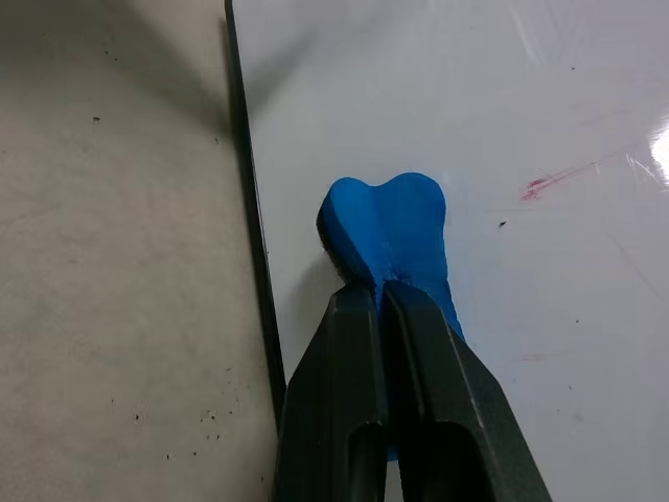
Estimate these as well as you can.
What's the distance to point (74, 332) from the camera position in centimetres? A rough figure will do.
approximately 10 cm
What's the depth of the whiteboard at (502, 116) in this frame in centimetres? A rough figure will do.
approximately 12 cm
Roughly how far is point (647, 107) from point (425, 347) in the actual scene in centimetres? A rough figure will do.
approximately 9 cm
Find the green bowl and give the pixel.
not in the image
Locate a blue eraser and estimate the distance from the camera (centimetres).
(389, 235), 11 cm
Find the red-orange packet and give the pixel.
not in the image
